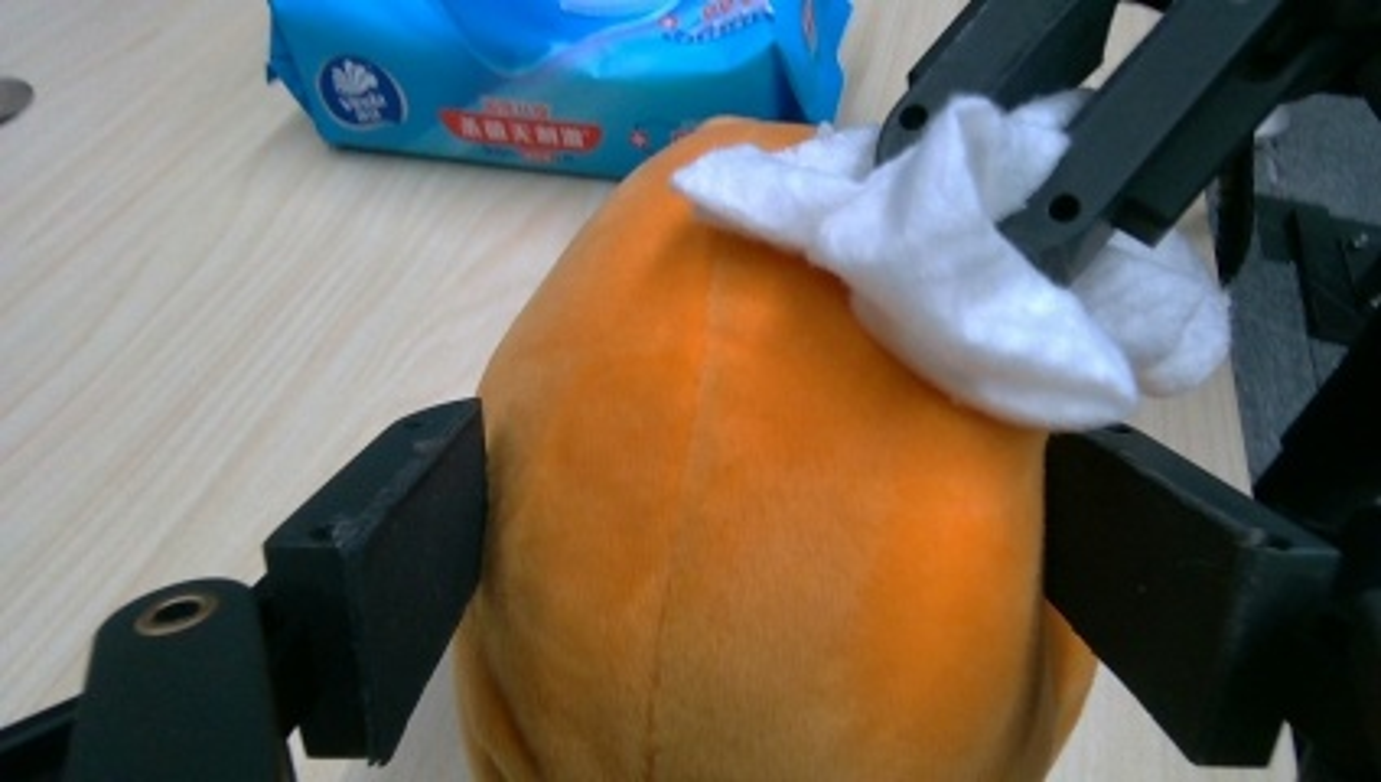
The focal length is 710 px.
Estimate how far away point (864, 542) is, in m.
0.07
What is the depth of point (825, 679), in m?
0.07
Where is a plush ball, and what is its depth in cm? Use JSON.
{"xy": [760, 614], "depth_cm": 6.9}
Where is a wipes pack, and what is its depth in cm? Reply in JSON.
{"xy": [558, 86], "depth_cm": 24.2}
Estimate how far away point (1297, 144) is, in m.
1.30
